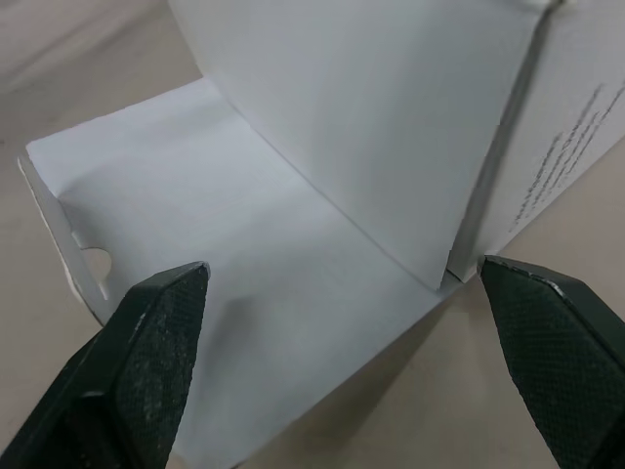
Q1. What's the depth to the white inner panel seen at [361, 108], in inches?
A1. approx. 3.4 inches

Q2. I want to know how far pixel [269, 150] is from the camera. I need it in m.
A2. approx. 0.146 meters

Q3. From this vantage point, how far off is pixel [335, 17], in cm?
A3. approx. 7.7 centimeters

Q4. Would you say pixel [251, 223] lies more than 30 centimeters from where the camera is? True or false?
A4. false

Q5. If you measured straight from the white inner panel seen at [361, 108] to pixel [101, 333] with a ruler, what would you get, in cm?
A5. approx. 6.8 centimeters

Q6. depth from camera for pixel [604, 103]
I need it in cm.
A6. approx. 8.6 centimeters

